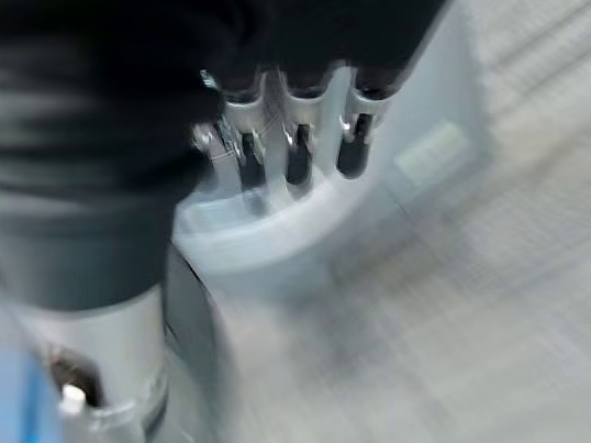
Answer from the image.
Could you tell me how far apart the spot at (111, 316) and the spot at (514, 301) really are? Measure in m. Roughly 0.524 metres
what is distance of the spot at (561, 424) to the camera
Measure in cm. Roughly 40.7 centimetres
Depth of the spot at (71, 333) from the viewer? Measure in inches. Roughly 2.8 inches
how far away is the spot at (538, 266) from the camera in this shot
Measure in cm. Roughly 47.3 centimetres
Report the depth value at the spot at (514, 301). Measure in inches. Roughly 18.6 inches
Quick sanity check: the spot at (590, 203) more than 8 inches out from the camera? Yes
